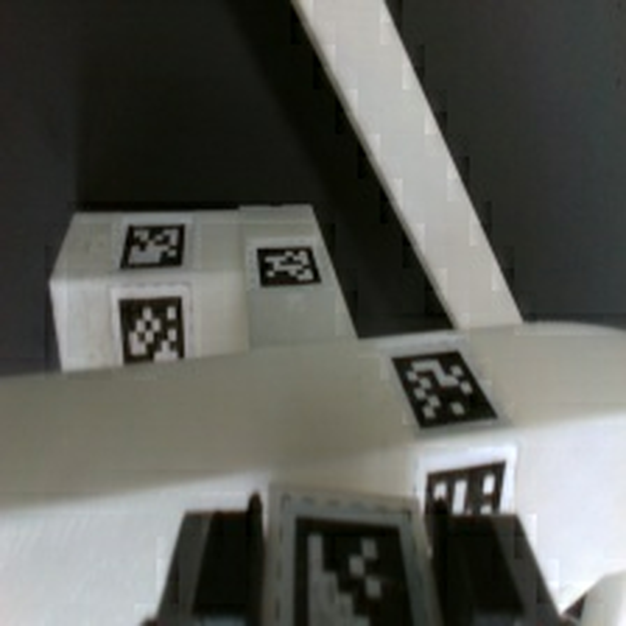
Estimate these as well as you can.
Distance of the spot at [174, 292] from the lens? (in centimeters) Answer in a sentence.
From the viewpoint of this photo, the spot at [174, 292] is 13.4 cm away.
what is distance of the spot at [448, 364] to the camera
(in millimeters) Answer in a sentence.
The z-distance from the camera to the spot at [448, 364] is 111 mm.
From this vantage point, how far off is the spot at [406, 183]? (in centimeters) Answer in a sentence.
From the lens, the spot at [406, 183] is about 15.0 cm away.
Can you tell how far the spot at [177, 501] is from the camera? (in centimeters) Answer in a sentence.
Relative to the camera, the spot at [177, 501] sits at a depth of 7.9 cm.
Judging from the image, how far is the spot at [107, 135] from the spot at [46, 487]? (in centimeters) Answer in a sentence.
A straight line from the spot at [107, 135] to the spot at [46, 487] would be 10.4 cm long.
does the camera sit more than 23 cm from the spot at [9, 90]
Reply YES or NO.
NO
